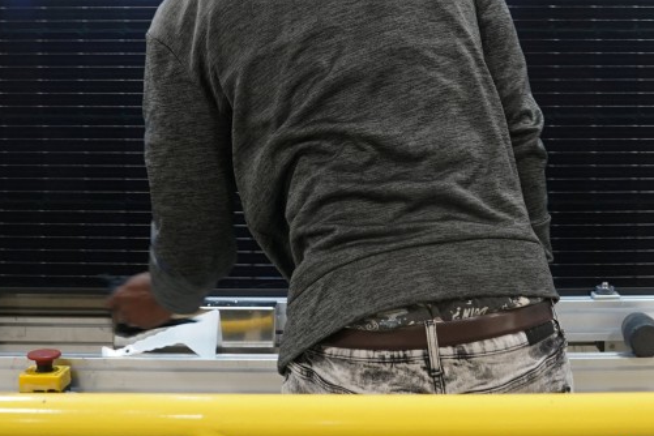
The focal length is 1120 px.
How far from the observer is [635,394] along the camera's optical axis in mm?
1392

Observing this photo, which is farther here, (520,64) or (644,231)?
(644,231)

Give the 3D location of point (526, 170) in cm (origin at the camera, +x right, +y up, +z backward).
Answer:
(37, 9, -205)

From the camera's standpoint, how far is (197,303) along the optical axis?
7.09 ft

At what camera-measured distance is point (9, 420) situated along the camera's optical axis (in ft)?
4.61

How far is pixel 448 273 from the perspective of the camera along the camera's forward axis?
1729mm

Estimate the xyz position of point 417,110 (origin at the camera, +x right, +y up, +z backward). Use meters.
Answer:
(0.14, 0.17, -1.78)

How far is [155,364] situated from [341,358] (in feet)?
3.54

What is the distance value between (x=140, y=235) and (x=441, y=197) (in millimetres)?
1483

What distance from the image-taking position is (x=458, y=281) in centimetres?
173

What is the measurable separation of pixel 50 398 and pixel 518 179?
0.91 meters

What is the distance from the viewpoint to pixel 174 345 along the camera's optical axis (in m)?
2.87

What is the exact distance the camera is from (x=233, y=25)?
6.06 ft

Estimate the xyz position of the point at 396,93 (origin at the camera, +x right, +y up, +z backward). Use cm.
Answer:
(11, 20, -178)

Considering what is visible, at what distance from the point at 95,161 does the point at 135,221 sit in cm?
19

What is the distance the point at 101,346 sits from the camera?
3099 millimetres

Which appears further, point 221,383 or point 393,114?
point 221,383

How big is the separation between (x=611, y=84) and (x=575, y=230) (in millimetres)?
405

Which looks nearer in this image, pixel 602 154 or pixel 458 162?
pixel 458 162

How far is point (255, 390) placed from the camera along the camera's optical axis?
2732mm

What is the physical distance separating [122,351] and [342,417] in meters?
1.55
